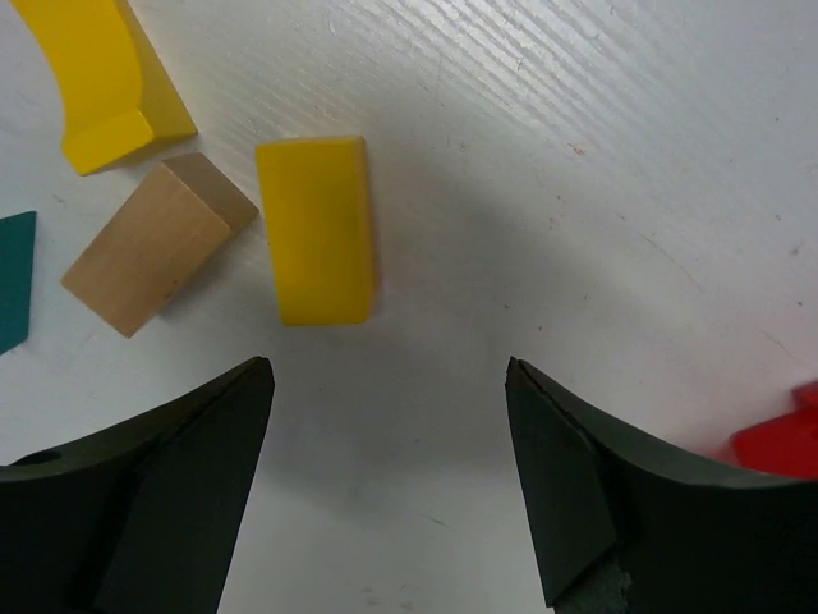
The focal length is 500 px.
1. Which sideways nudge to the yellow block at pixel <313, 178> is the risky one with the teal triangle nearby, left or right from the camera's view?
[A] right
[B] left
B
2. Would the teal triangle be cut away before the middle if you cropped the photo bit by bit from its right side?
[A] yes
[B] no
B
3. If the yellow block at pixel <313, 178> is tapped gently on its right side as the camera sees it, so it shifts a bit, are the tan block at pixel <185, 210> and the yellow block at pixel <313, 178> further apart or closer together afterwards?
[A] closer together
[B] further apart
A
